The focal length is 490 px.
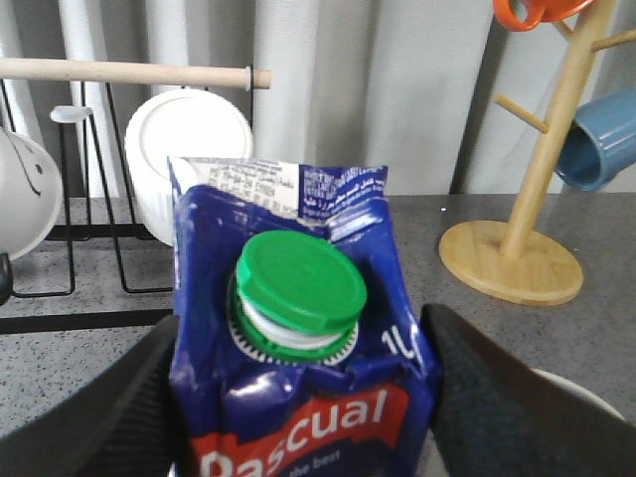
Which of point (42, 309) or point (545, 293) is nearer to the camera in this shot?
point (42, 309)

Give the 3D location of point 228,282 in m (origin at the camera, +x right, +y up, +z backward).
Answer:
(-0.019, -0.014, -0.101)

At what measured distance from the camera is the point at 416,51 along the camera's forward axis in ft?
1.67

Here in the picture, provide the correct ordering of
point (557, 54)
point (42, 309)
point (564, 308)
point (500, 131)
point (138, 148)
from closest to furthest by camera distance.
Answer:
point (138, 148) < point (42, 309) < point (564, 308) < point (557, 54) < point (500, 131)

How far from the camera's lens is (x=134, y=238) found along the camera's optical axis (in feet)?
1.51

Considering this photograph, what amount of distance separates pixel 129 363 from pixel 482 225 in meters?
0.48

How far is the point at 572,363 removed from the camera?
1.203ft

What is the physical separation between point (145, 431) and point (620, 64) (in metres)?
0.67

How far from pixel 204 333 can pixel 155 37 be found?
1.423ft

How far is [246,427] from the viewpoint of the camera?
85mm

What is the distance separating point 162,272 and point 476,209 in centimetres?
36.2

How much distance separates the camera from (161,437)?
0.09 metres

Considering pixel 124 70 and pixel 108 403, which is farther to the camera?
pixel 124 70

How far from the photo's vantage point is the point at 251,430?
86mm

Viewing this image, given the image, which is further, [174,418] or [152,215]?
[152,215]

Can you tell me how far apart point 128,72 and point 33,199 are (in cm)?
10.3

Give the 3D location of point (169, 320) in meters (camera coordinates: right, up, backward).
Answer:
(-0.031, -0.022, -0.102)

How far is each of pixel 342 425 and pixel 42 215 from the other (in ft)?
0.98

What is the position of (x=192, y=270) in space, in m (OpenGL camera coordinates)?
(-0.026, -0.011, -0.099)

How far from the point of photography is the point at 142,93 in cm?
49.4

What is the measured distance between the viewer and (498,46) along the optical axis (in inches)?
21.13

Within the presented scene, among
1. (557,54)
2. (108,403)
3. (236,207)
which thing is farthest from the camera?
(557,54)

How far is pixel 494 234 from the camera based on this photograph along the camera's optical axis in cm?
50.6
